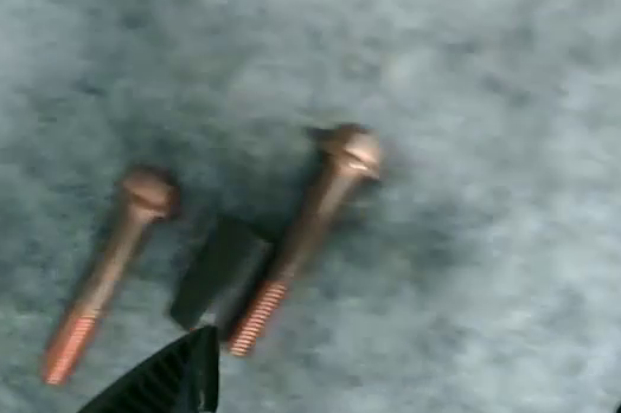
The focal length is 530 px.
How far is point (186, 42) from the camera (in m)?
0.155
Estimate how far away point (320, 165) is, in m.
0.150
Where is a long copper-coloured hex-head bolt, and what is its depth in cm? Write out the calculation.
Location: (149, 194)
Edges: (45, 358), (161, 175)
Span in the image = sqrt((161 - 45)^2 + (358 - 175)^2) = 217 px
Actual span: about 6.6 cm
Distance = focal length * actual span / span in the image = 530 * 6.6 / 217 = 16.1 cm
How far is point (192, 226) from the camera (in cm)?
15.6
